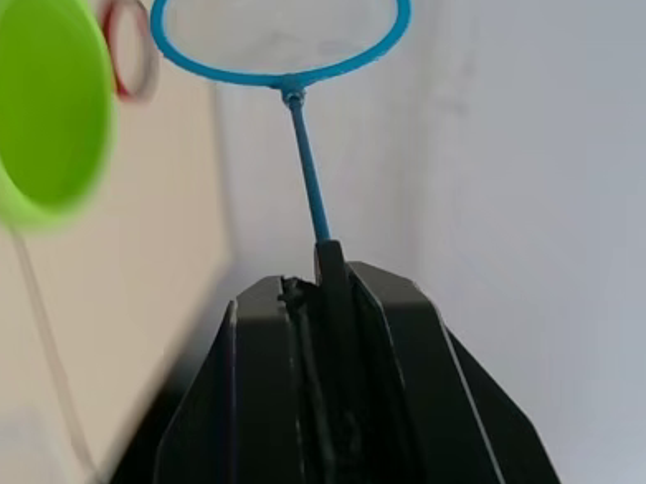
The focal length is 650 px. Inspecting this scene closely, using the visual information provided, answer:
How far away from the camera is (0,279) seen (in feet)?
1.265

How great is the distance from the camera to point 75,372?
19.36 inches

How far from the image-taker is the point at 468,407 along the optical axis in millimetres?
64

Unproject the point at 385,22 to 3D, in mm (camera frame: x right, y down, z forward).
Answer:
(22, -78, 236)

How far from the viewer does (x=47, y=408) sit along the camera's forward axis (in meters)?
0.454

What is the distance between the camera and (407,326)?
7.1 centimetres

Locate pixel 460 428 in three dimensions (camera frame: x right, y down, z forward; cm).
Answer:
(1.3, 1.8, 6.2)

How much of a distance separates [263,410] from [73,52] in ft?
0.949

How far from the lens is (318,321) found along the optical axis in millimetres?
78

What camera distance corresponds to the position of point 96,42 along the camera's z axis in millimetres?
307

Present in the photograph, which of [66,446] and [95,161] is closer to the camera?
[95,161]

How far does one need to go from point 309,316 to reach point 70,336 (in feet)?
1.468

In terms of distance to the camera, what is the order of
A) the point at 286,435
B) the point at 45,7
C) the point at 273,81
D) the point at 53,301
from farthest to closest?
the point at 53,301, the point at 45,7, the point at 273,81, the point at 286,435

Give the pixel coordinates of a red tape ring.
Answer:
(131, 45)

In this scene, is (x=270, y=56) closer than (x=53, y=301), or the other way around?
(x=270, y=56)

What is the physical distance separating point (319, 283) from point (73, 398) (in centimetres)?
46.7

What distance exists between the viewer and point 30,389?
43.1 centimetres

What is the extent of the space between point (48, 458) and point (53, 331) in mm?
98
